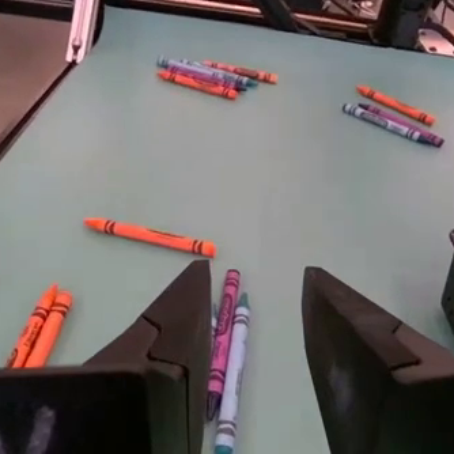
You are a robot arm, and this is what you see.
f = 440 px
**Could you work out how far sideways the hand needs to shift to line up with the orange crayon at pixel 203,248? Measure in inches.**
To line the gripper up with the orange crayon at pixel 203,248, it needs to move 0.9 in to the left.

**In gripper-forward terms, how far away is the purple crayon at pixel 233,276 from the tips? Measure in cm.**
Moving straight along its axis, the tool tip reaches the level of the purple crayon at pixel 233,276 after 14.1 cm.

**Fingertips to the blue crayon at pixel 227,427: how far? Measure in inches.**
The blue crayon at pixel 227,427 sits 4.8 in from the gripper's fingertips.

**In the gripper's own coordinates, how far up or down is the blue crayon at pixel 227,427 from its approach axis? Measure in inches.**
The TCP, moving up or down in the gripper's own frame to center on the blue crayon at pixel 227,427, needs to go 4.3 in down.

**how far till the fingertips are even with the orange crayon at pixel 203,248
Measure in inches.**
The gripper's remaining advance to be level with the orange crayon at pixel 203,248 is 6.4 in.

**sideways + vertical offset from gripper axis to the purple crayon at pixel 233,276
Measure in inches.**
To line the gripper up with the purple crayon at pixel 233,276 in its own frame, it should move 0.1 in to the left and 3.1 in down.

